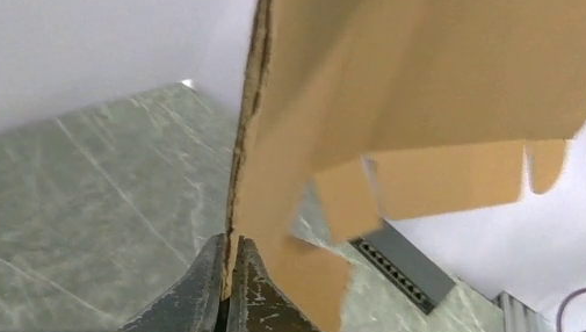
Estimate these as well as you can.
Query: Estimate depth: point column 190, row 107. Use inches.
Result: Maybe 34.3 in.
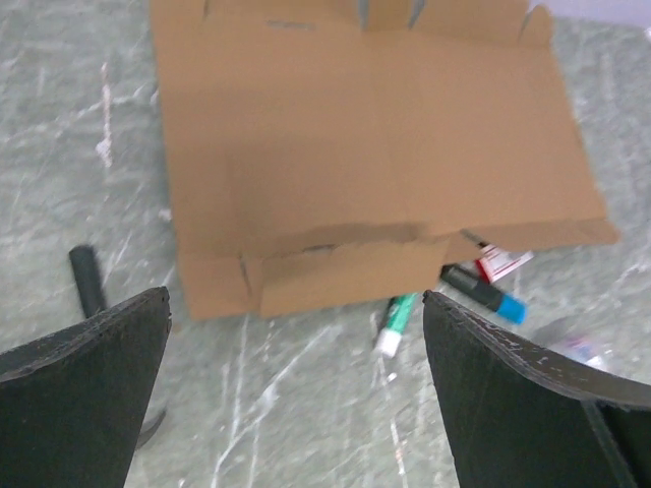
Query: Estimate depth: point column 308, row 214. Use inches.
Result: Maybe 17.2 in.
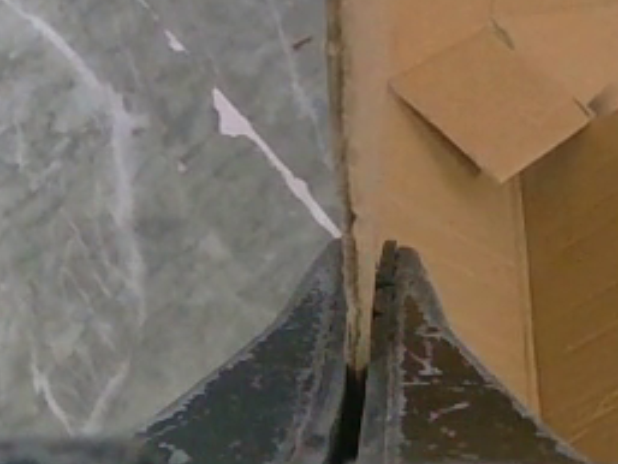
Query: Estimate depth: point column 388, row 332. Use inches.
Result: Maybe 4.2 in.
